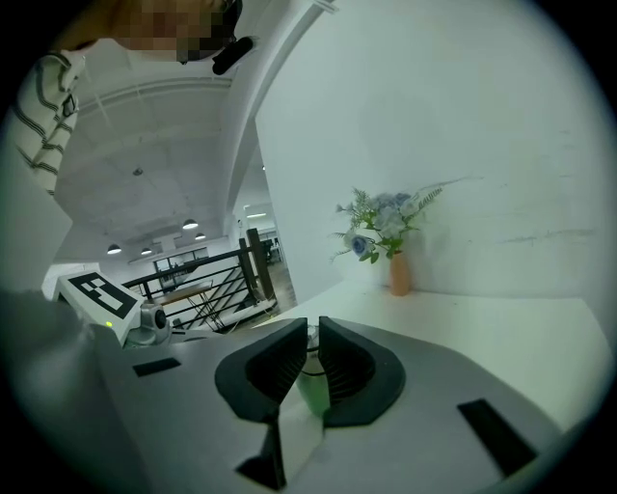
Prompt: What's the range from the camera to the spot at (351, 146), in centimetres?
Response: Approximately 43.3 centimetres

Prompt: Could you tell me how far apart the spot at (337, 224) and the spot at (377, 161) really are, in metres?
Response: Approximately 0.278 metres

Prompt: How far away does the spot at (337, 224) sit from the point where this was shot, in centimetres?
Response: Approximately 58.5 centimetres

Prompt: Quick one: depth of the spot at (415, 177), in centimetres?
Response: Approximately 30.9 centimetres

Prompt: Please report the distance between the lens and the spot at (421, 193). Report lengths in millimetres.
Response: Approximately 311 millimetres

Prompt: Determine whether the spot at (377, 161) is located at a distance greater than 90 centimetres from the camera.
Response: Nope

